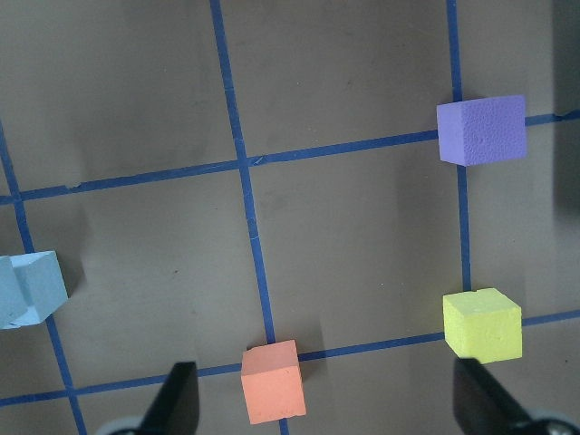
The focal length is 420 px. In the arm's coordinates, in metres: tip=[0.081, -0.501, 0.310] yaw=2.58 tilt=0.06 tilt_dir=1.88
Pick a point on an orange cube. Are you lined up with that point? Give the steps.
Orange cube: pixel (270, 369)
Where the gripper would land: (291, 228)
Gap right in the image: about -0.026 m
Gap up in the image: about -0.141 m
Image right, in the arm's axes = (cos(yaw), sin(yaw)) = (cos(2.58), sin(2.58)) = (-0.846, 0.533)
Image up, in the arm's axes = (-sin(yaw), cos(yaw)) = (-0.533, -0.846)
Move = gap right * image right + gap up * image up = -0.026 * (-0.846, 0.533) + (-0.141) * (-0.533, -0.846) = (0.097, 0.105) m
Target = tip + move = (0.081, -0.501) + (0.097, 0.105) = (0.178, -0.396) m
Length of the move = sqrt(0.097^2 + 0.105^2) = 0.143 m
Lined up (within 0.02 m)? 0.143 >= 0.02, so no
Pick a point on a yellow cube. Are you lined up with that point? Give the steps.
Yellow cube: pixel (482, 319)
Where the gripper would land: (291, 228)
Gap right in the image: about 0.195 m
Gap up in the image: about -0.092 m
Image right, in the arm's axes = (cos(yaw), sin(yaw)) = (cos(2.58), sin(2.58)) = (-0.846, 0.533)
Image up, in the arm's axes = (-sin(yaw), cos(yaw)) = (-0.533, -0.846)
Move = gap right * image right + gap up * image up = 0.195 * (-0.846, 0.533) + (-0.092) * (-0.533, -0.846) = (-0.116, 0.182) m
Target = tip + move = (0.081, -0.501) + (-0.116, 0.182) = (-0.035, -0.319) m
Length of the move = sqrt((-0.116)^2 + 0.182^2) = 0.216 m
Lined up (within 0.02 m)? 0.216 >= 0.02, so no
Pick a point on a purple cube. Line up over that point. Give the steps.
Purple cube: pixel (482, 130)
Where the gripper would land: (291, 228)
Gap right in the image: about 0.179 m
Gap up in the image: about 0.099 m
Image right, in the arm's axes = (cos(yaw), sin(yaw)) = (cos(2.58), sin(2.58)) = (-0.846, 0.533)
Image up, in the arm's axes = (-sin(yaw), cos(yaw)) = (-0.533, -0.846)
Move = gap right * image right + gap up * image up = 0.179 * (-0.846, 0.533) + 0.099 * (-0.533, -0.846) = (-0.204, 0.012) m
Target = tip + move = (0.081, -0.501) + (-0.204, 0.012) = (-0.123, -0.489) m
Length of the move = sqrt((-0.204)^2 + 0.012^2) = 0.204 m
Already lined up (within 0.02 m)? 0.204 >= 0.02, so no
